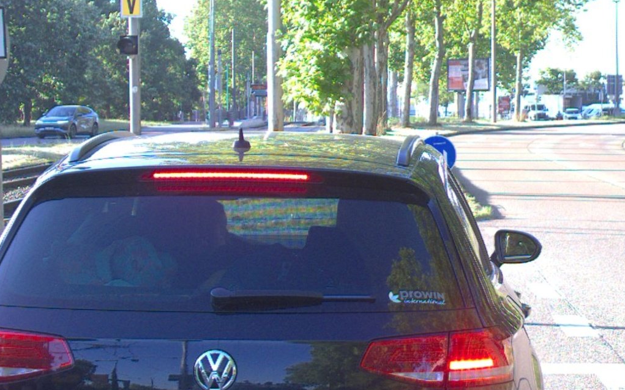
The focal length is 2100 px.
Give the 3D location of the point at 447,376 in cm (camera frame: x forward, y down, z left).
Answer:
(549, 47, -35)

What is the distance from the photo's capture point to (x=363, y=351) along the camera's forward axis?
541 centimetres

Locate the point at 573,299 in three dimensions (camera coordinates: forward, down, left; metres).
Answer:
(17.13, 0.85, -2.14)

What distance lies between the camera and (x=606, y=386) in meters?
11.7

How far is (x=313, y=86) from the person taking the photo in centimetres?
4153

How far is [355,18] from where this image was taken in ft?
137

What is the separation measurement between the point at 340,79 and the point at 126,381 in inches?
1413

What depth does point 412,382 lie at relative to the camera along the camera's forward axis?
549 cm

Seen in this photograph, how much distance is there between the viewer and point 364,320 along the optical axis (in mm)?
5461

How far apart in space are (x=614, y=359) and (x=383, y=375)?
7.66 m

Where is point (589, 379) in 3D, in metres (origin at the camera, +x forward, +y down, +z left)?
(12.01, 1.05, -1.59)

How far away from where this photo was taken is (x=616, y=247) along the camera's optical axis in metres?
24.0

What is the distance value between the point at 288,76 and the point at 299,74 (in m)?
1.92

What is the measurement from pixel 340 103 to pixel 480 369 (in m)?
36.4

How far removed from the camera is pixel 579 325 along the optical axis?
14981mm

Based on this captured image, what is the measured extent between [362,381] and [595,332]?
9.31 meters

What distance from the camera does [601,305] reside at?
16.7 meters

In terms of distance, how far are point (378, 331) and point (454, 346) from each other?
8.2 inches
